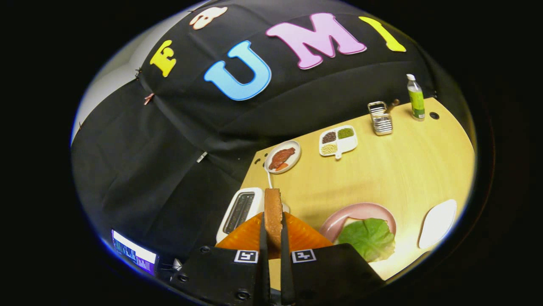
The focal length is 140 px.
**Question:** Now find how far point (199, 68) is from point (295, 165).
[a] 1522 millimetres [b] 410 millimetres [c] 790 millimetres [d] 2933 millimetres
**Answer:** c

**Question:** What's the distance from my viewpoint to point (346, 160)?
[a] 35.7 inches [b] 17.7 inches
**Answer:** b

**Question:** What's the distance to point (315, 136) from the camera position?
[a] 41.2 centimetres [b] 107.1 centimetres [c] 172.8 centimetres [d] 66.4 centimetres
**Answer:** d

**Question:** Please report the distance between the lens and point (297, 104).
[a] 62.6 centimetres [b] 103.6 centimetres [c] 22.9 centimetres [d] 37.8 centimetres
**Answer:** a

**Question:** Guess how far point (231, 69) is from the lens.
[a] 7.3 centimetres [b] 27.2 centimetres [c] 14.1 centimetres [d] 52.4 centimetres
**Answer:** d

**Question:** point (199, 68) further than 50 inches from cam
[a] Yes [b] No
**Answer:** b

